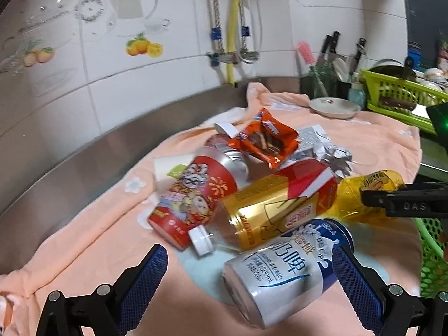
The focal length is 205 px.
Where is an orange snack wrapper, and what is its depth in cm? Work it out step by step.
Pixel: (264, 140)
Opposite edges: (254, 156), (280, 121)
Apparent span = √((280 − 254)² + (156 − 121)²) = 44 px
Real span ≈ 5.9 cm
Depth = focal length × real span / apparent span = 205 × 5.9 / 44 = 27.5 cm
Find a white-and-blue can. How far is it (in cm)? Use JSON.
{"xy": [284, 273], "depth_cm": 13.4}
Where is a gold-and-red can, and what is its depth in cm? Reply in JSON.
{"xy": [281, 203], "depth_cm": 20.7}
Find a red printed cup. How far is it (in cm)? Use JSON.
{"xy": [195, 197], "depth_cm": 22.1}
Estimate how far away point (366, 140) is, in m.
0.441
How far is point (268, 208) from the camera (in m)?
0.203
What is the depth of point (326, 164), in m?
0.251
